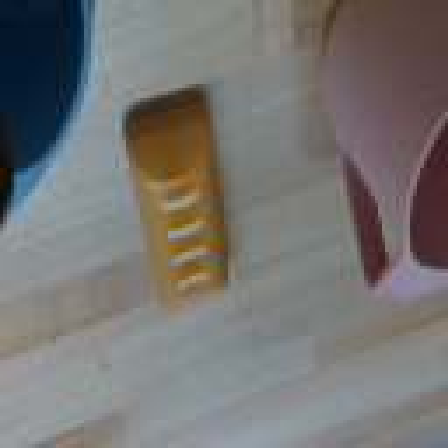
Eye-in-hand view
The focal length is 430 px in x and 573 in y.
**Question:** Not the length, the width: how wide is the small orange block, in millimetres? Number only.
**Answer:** 44

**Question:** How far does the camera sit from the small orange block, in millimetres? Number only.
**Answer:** 227

